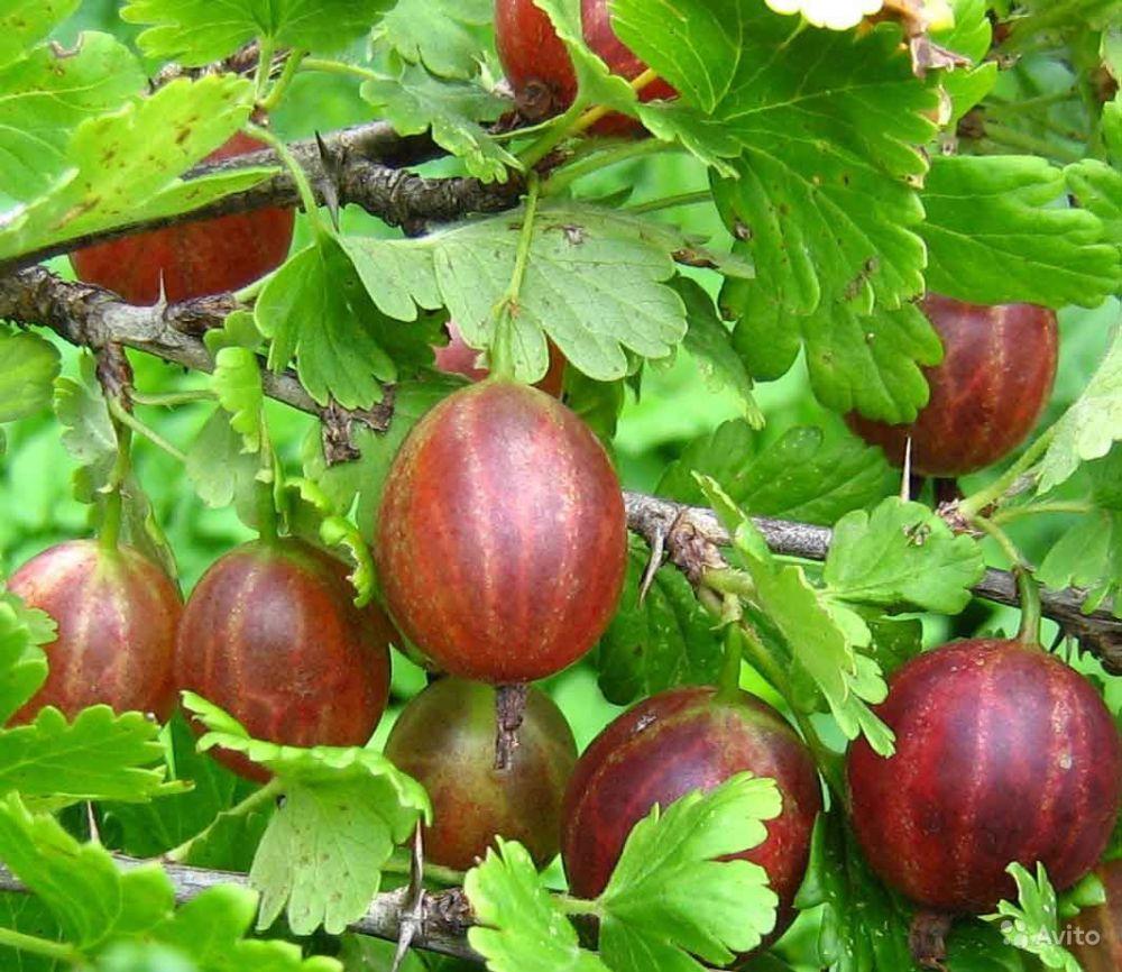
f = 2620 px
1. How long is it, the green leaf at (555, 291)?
Around 33 mm
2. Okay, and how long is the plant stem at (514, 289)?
Around 17 mm
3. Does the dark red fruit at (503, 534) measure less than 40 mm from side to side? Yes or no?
Yes
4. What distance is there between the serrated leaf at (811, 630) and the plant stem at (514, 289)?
Around 39 mm
